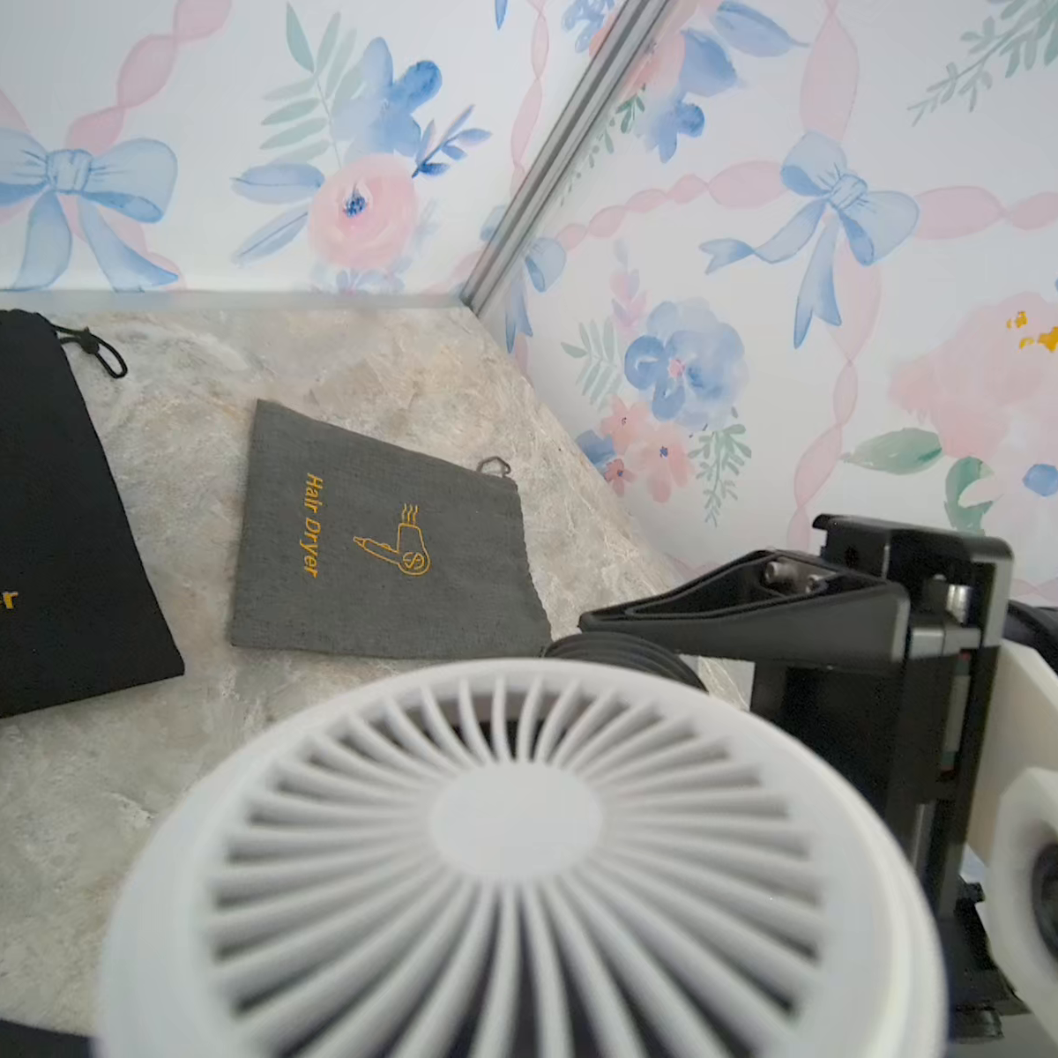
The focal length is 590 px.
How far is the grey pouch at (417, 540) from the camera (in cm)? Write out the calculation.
Physical size ≈ 24.8 cm
Endpoints: (244, 523), (525, 552)
Size in pixels = sqrt((525 - 244)^2 + (552 - 523)^2) = 282 px
Distance from the camera = focal length * physical size / size in pixels = 590 * 24.8 / 282 = 51.9 cm
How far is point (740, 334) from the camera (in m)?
0.68
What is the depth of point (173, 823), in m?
0.06
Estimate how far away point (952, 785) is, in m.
0.14
